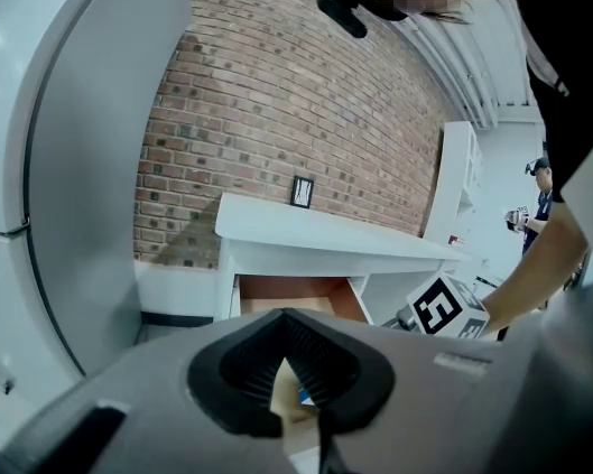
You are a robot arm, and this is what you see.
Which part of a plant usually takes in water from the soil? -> The roots
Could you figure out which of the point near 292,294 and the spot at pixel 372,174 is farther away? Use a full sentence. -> When the point near 292,294 and the spot at pixel 372,174 are compared by camera distance, the farther is the spot at pixel 372,174.
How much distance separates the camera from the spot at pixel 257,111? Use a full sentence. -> The camera sees the spot at pixel 257,111 at a depth of 63.3 cm.
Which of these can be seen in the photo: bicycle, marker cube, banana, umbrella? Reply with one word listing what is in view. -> Cube
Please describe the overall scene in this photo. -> A wide, distorted view from a gripper shows a room with a brick wall and a long white piece of furniture in front of it, with a drawer pulled open. A person's arm reaches in from the right near a cube with a black-and-white marker, and another person wearing a cap stands in the background. A tall grey panel fills the left side.
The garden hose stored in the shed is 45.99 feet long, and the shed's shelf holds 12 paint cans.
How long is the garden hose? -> 45.99 feet
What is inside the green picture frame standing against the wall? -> The frame is black, not green; its contents aren't clear.
